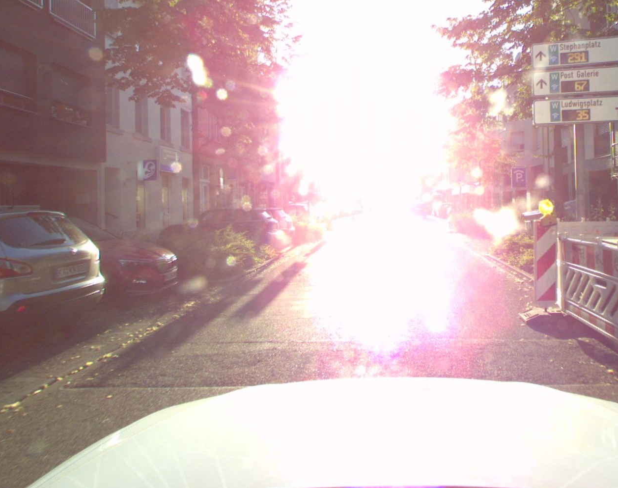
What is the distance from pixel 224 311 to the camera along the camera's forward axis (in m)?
7.42

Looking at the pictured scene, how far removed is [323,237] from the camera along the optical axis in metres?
21.6

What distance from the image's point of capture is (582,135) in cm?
2315

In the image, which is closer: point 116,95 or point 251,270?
point 251,270

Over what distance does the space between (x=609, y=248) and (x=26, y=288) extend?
5.92 meters

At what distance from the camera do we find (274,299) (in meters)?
8.17

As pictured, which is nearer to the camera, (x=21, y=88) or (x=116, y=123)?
(x=21, y=88)

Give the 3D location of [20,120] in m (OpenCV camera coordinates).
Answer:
(-7.77, -3.44, 14.34)

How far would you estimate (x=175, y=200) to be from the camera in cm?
2408

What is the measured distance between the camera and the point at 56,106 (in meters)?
18.0

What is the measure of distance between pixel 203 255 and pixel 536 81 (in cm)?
777

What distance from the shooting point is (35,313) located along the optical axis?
5.42 meters

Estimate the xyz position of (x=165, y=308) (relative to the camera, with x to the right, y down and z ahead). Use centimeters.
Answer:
(-208, 93, 780)

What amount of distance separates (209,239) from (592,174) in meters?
18.9

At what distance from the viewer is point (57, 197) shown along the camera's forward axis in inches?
654

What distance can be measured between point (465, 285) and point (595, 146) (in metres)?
17.0

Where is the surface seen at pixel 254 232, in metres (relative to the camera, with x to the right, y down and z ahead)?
(-1.66, -0.40, 16.21)

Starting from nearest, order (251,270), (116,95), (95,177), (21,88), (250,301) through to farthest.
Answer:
(250,301)
(251,270)
(21,88)
(95,177)
(116,95)

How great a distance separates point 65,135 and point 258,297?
11.1 m

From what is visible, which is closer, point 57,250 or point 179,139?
point 57,250

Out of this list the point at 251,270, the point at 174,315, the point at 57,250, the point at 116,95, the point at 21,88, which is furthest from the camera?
the point at 116,95

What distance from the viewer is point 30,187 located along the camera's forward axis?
1835cm

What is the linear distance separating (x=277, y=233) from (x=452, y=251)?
5.87m
